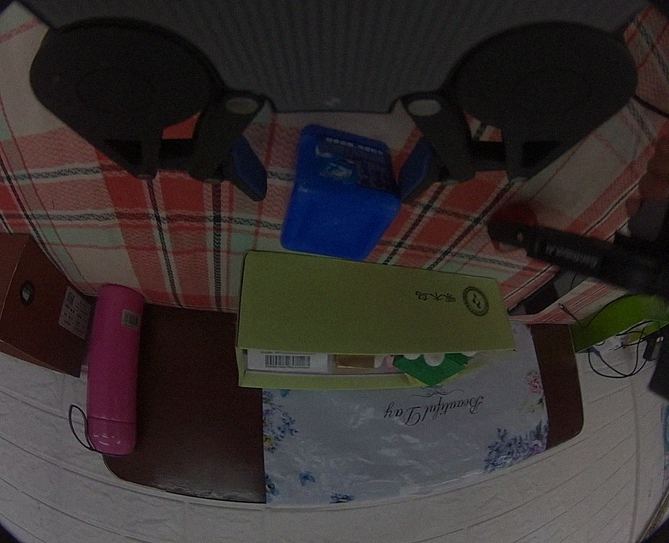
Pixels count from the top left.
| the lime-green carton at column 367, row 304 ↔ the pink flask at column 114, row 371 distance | 28.2 centimeters. |
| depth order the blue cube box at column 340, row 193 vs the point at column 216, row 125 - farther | The blue cube box at column 340, row 193. |
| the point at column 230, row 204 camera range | 21.9 centimeters. |
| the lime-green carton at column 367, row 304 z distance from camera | 26.2 centimeters. |
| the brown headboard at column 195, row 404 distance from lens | 32.7 centimeters. |
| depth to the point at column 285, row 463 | 32.1 centimeters. |
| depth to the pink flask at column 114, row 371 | 26.8 centimeters. |
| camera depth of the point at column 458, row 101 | 5.2 centimeters. |
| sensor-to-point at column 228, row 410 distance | 33.5 centimeters. |
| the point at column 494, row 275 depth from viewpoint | 32.3 centimeters. |
